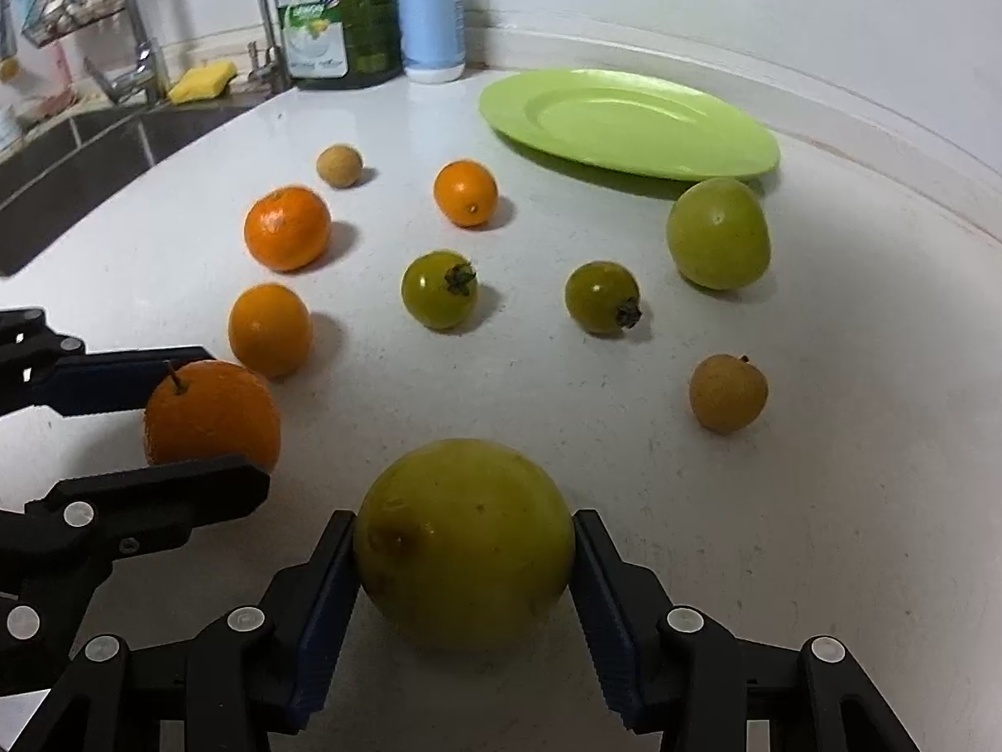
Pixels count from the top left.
Question: Does the big yellow-green fruit near 463,530 measure less than 9 cm from side to side?
Answer: Yes.

Question: Give the depth of the green fruit near 716,219 relative to the camera.
Answer: Roughly 18.1 cm.

Question: Which is closer to where the photo was taken from, the big yellow-green fruit near 463,530 or the lime-green plate?
Answer: The big yellow-green fruit.

